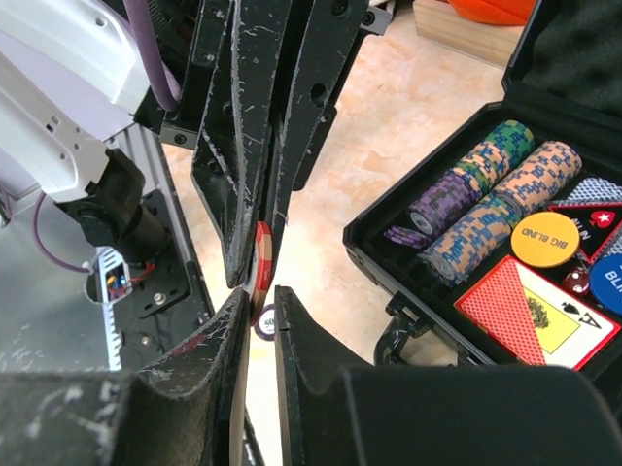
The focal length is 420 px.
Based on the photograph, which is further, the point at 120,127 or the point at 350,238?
the point at 120,127

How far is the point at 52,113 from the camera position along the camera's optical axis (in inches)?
14.49

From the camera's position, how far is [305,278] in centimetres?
44.6

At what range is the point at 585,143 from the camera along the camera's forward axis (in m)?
0.378

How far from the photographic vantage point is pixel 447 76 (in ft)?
1.786

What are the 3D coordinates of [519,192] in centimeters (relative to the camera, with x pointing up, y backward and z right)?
(3.4, -37.2, 17.6)

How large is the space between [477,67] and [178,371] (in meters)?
0.567

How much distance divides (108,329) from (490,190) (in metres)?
0.443

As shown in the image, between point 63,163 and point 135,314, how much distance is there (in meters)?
0.193

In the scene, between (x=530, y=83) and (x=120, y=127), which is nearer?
(x=530, y=83)

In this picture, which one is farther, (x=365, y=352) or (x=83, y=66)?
(x=365, y=352)

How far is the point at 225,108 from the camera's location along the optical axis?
18.1 centimetres

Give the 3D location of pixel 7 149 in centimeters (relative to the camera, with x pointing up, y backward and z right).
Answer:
(7.7, -35.9, -27.7)

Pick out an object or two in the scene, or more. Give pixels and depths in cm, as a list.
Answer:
- cross-hatched red card box (533, 316): 33.1 cm
- red chip (263, 254): 14.2 cm
- yellow button (546, 239): 35.3 cm

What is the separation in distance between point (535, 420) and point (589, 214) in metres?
0.378

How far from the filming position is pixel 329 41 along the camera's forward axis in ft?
0.534

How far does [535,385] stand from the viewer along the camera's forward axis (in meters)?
0.035

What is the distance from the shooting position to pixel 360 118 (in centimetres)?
55.3
